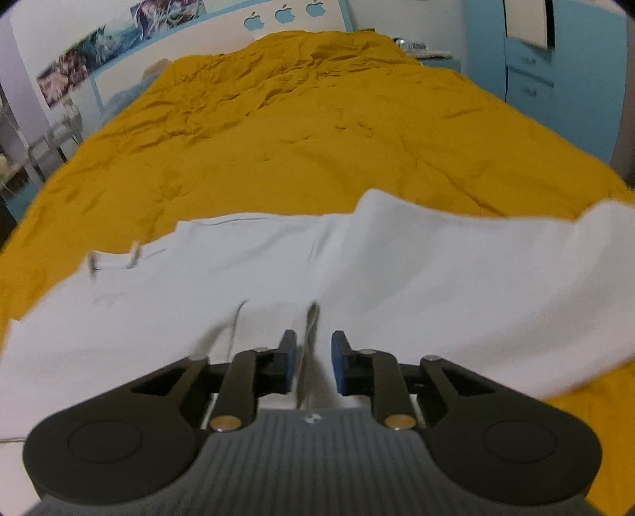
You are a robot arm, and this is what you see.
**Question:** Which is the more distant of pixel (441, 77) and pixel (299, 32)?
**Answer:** pixel (299, 32)

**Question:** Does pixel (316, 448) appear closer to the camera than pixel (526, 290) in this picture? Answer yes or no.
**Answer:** yes

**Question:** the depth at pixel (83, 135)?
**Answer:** 134.2 cm

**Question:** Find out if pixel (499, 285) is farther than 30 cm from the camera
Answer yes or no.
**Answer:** no

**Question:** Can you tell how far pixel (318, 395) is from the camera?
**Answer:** 13.7 cm

